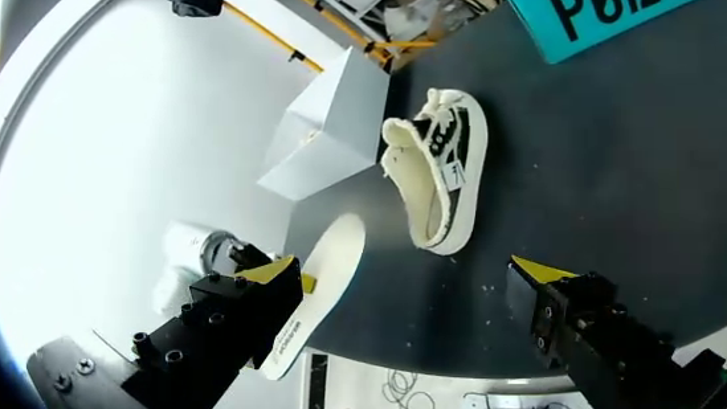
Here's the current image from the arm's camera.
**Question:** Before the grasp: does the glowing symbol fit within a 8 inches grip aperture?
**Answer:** I don't see the glowing symbol anywhere in the frame.

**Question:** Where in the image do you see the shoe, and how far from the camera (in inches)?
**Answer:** (437,162), 13.3 inches

